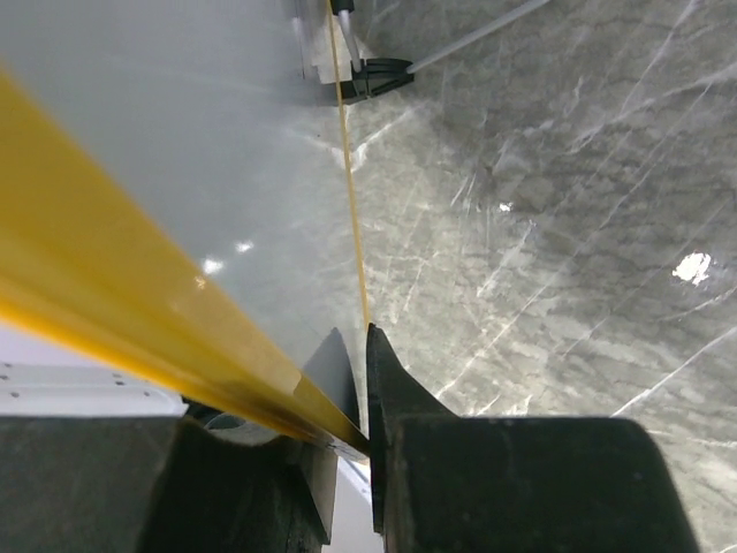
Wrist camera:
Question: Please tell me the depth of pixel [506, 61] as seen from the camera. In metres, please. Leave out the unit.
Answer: 0.249

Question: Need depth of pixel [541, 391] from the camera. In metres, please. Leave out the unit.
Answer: 0.285

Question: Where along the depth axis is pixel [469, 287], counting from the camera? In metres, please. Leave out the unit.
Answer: 0.311

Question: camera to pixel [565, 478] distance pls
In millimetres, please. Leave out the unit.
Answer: 30

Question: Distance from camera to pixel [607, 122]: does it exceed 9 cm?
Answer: yes

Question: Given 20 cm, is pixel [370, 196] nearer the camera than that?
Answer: no

